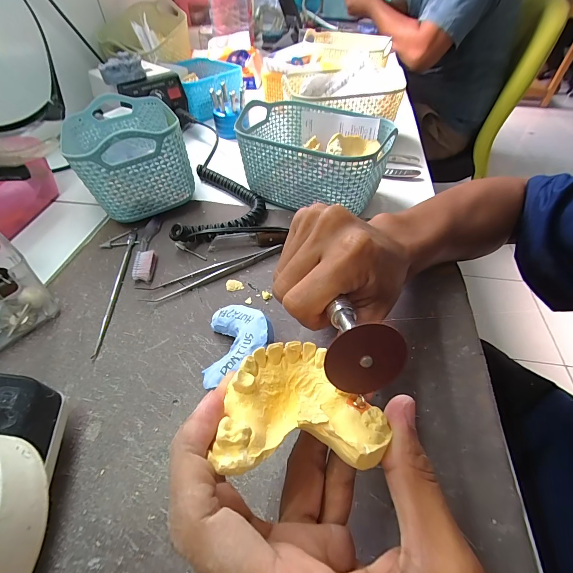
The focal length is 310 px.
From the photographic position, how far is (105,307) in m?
0.278

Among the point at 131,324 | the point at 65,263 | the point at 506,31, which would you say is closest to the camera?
the point at 131,324

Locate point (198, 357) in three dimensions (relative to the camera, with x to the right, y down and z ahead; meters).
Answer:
(-0.071, 0.056, 0.247)

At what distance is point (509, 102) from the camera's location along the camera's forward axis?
921 millimetres

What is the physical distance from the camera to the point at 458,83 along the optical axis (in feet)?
3.179

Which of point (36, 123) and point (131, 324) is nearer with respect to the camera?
point (131, 324)

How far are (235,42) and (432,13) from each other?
0.525 metres

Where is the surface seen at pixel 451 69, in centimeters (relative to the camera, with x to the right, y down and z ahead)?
(50.4, -66.1, 94.0)

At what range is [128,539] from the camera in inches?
6.77

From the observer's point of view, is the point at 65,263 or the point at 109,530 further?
the point at 65,263

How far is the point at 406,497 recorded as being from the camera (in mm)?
114

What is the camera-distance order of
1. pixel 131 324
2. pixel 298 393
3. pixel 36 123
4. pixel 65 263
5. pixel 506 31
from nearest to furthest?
pixel 298 393
pixel 131 324
pixel 65 263
pixel 36 123
pixel 506 31

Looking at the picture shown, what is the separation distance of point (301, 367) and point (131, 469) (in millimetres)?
139

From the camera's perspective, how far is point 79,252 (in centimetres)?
33.0

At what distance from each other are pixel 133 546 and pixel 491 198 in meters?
0.389

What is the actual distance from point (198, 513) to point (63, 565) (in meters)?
0.143

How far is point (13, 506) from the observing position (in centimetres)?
8.4

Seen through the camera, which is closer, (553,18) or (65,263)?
(65,263)

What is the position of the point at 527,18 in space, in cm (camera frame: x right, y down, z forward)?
(70.7, -78.6, 90.3)

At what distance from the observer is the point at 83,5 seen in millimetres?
701

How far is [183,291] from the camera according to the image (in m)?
0.289

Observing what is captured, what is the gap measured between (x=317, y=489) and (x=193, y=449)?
0.063m

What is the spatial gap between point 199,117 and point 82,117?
0.678 ft
